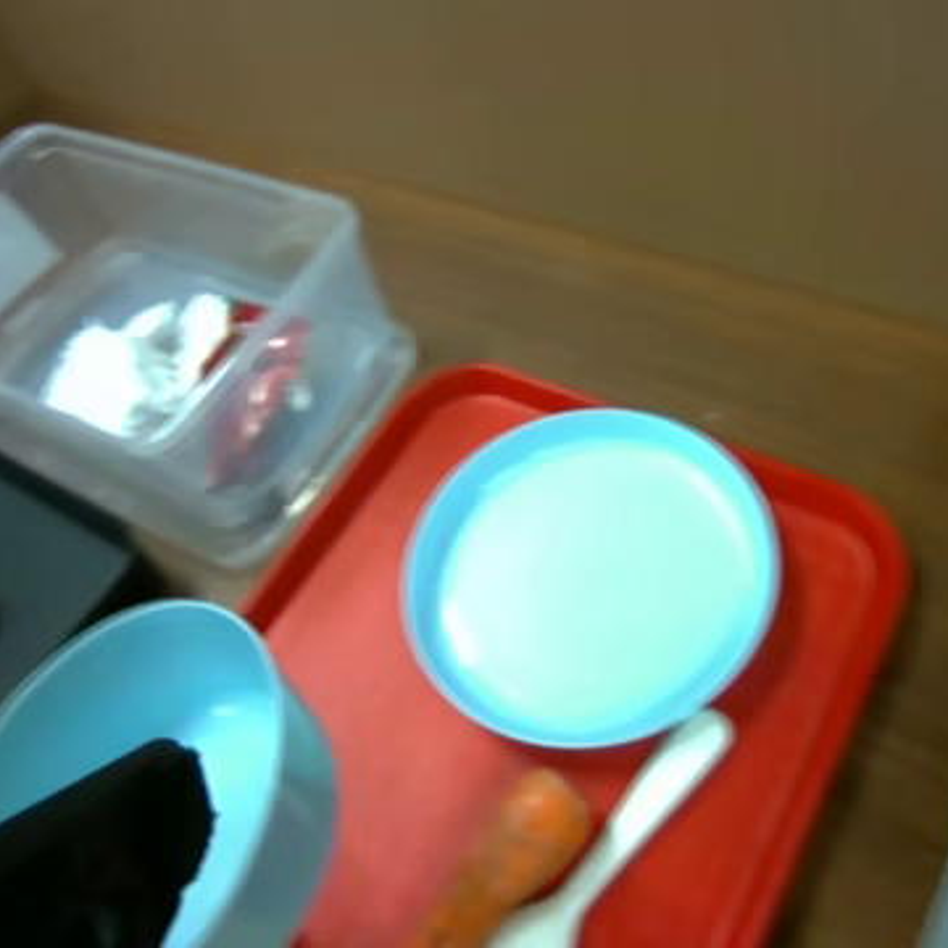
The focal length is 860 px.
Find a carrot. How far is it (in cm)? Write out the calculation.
Position in the image: (535, 838)
Edges: (472, 851), (533, 892)
Apparent size = √((533 - 472)² + (892 - 851)²) = 73 px
Real size ≈ 3.0 cm
Depth = focal length · real size / apparent size = 860 · 3.0 / 73 = 35.3 cm
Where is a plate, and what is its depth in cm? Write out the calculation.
Position in the image: (593, 543)
Edges: (406, 579), (778, 579)
Apparent size = 778 - 406 = 372 px
Real size ≈ 18.5 cm
Depth = focal length · real size / apparent size = 860 · 18.5 / 372 = 42.8 cm
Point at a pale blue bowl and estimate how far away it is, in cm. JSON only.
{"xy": [167, 672], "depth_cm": 27.1}
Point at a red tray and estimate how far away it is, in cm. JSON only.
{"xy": [430, 767], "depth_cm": 40.1}
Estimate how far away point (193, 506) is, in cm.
48.3
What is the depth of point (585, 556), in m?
0.442
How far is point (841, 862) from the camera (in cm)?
35.1
